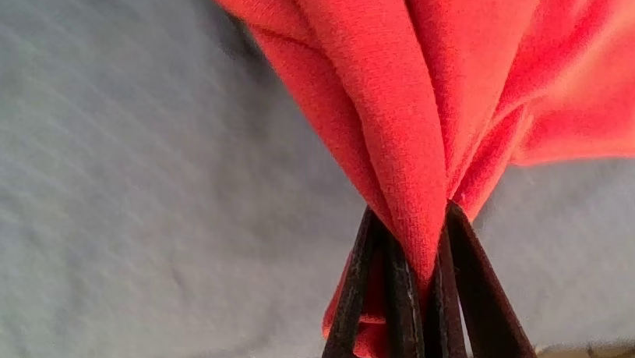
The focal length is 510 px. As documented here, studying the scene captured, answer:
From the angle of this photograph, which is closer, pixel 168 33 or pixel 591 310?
pixel 168 33

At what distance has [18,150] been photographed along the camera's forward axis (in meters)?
0.136

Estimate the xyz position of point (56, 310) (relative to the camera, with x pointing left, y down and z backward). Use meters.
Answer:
(0.082, 0.041, -0.164)

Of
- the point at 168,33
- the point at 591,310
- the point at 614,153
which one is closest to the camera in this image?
the point at 168,33

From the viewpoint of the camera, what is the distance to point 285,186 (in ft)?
0.532

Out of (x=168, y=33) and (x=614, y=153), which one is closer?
(x=168, y=33)

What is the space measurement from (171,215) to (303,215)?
4.1cm

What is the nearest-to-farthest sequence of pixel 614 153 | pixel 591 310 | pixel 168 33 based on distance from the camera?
pixel 168 33
pixel 614 153
pixel 591 310

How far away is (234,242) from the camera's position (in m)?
0.168

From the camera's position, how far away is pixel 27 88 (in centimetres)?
13.0

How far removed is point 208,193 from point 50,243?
4.6 centimetres

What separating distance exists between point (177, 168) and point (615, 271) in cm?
20.6

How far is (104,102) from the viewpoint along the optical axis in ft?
0.449

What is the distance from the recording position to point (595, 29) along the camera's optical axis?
0.148m

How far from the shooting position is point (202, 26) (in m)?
0.136

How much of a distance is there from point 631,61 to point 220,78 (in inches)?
5.15

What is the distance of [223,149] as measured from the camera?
5.96 inches

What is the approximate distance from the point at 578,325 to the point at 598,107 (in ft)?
0.477

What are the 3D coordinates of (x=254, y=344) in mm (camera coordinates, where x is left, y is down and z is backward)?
(25, 67, -205)

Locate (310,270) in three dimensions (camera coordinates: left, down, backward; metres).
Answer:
(0.002, 0.033, -0.183)

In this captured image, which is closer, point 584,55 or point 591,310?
point 584,55

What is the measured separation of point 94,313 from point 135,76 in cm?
8.2

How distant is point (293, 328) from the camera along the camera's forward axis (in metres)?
0.202
